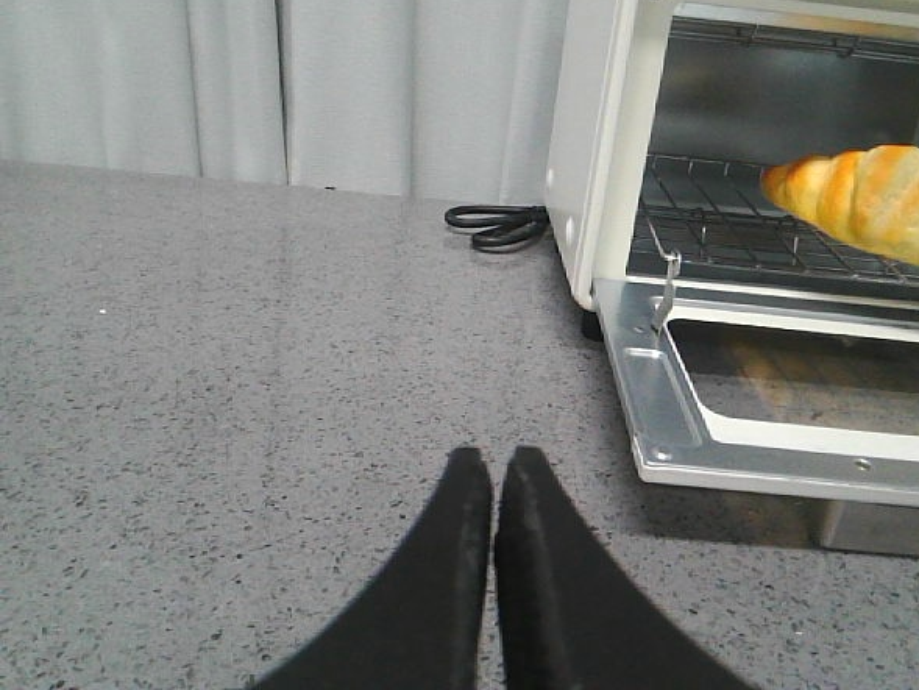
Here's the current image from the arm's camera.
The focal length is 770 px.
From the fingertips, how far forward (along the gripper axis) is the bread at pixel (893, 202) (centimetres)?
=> 26.7 cm
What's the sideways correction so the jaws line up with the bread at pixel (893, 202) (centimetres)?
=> Right by 19.5 cm
